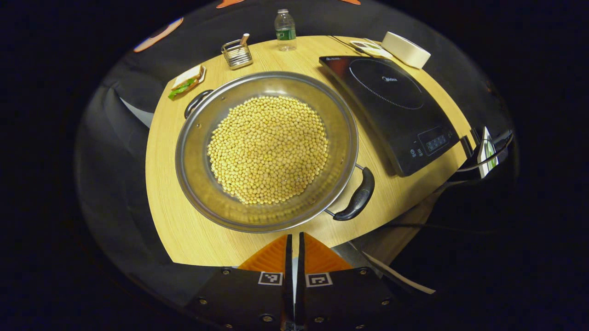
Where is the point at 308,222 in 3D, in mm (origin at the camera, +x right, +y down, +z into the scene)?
(23, 98, 211)

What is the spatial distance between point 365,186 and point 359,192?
0.033ft

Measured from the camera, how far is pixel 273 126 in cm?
23.2

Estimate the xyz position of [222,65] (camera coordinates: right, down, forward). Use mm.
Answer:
(-262, -425, 361)

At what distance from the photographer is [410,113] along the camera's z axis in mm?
198

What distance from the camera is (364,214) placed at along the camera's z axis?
0.207m

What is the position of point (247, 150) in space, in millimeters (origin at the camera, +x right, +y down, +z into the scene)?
(-75, -31, 224)

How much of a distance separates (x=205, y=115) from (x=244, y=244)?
0.263 metres

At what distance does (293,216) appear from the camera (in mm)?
160

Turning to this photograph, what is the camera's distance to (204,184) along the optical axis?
0.632 feet

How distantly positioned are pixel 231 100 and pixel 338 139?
0.203m

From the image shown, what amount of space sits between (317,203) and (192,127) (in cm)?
23.0

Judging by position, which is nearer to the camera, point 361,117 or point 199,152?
point 199,152

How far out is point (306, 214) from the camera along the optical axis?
0.502 ft

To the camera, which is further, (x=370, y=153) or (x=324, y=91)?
(x=370, y=153)

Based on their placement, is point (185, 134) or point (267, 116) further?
point (267, 116)

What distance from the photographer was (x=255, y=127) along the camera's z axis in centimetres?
23.3

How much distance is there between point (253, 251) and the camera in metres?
0.205

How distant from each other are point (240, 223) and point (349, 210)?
12.9 centimetres

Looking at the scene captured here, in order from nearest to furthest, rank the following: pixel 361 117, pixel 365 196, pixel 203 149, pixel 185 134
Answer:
pixel 365 196, pixel 185 134, pixel 203 149, pixel 361 117

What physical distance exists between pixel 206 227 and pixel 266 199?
0.148 meters

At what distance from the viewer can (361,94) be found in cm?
21.6

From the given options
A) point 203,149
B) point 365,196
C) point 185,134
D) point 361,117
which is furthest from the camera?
point 361,117
